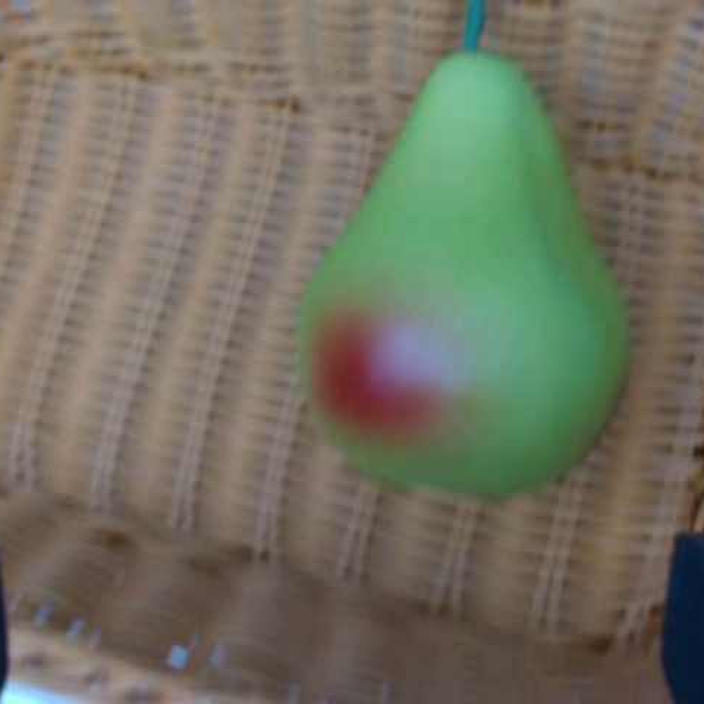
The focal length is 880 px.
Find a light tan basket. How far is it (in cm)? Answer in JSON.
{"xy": [112, 187], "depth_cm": 25.8}
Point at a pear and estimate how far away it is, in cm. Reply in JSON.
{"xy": [464, 321], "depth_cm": 17.4}
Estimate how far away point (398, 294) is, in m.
0.179
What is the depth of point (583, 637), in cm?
22.2
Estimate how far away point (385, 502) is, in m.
0.233
